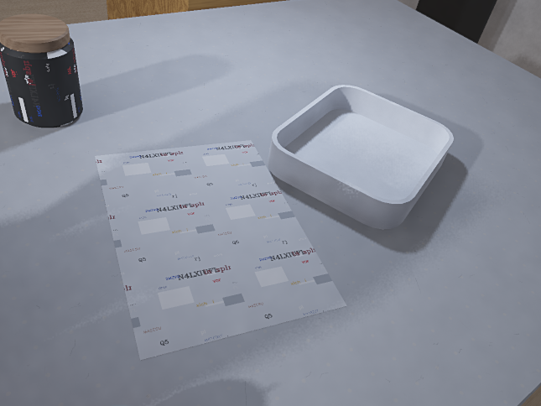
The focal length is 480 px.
How far from the camera would you say the spot at pixel (8, 50) is?
A. 14in
B. 23in
B.
How much distance lies between the tray at (360, 154) and the jar at (40, 70), point to point?
A. 9in
B. 17in
C. 5in
D. 2in
B.
What's the depth to the tray at (360, 154)?
A. 18in
B. 27in
B.
